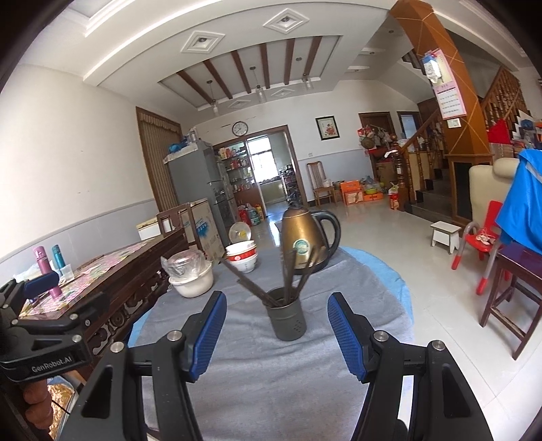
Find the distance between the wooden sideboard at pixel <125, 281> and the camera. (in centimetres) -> It's 62.5 centimetres away.
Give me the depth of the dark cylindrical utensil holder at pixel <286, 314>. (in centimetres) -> 39.1 centimetres from the camera.
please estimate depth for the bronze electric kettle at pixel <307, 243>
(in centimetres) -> Looks like 65.4 centimetres.
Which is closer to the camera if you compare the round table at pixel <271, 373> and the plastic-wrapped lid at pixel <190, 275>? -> The closer one is the round table.
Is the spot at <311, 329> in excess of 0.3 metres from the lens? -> Yes.
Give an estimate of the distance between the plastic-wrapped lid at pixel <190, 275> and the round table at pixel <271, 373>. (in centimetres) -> I'd say 47.0 centimetres.
